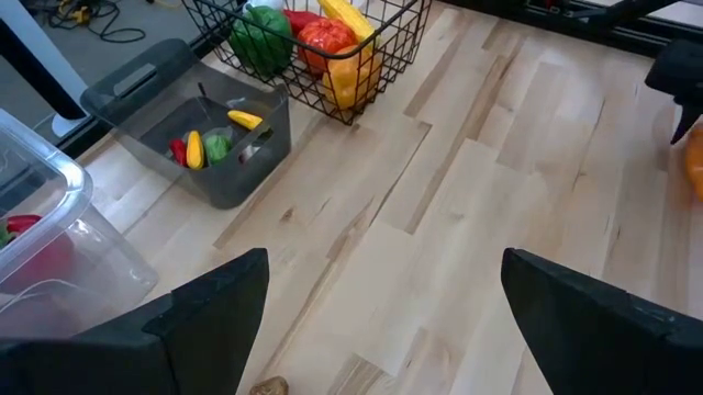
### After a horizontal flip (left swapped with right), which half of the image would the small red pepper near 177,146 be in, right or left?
Right

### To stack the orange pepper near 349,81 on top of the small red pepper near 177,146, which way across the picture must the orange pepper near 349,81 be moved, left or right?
Left

